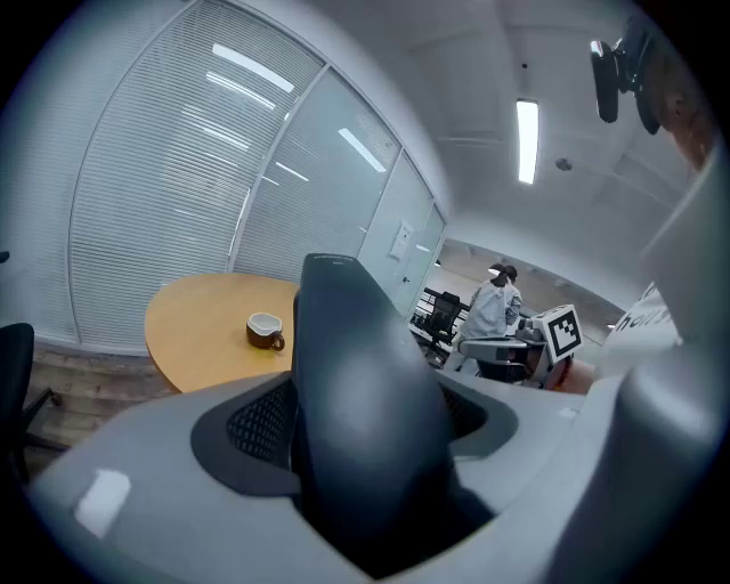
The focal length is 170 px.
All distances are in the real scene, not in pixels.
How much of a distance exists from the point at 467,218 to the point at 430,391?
356.2 centimetres

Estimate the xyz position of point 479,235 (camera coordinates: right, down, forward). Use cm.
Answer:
(207.7, -97.4, 260.8)

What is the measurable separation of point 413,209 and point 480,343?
210.7cm

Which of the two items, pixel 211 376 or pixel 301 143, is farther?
pixel 301 143

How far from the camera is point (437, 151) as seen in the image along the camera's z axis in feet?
5.950

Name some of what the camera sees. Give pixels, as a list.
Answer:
- handset (366, 410)

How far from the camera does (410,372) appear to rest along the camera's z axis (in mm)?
78

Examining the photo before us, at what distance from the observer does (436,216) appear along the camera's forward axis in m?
2.504

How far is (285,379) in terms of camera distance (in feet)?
0.260

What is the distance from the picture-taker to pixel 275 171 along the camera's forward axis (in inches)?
33.41

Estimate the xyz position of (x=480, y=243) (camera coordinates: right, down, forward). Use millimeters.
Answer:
(2080, -826, 2599)

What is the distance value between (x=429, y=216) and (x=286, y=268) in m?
2.152

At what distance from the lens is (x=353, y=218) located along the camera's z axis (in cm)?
140.5

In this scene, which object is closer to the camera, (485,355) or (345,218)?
(485,355)

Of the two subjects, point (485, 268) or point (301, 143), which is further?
point (485, 268)

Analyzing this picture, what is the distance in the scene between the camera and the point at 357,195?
4.387 feet

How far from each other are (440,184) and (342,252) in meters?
1.932

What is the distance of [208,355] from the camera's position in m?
0.296
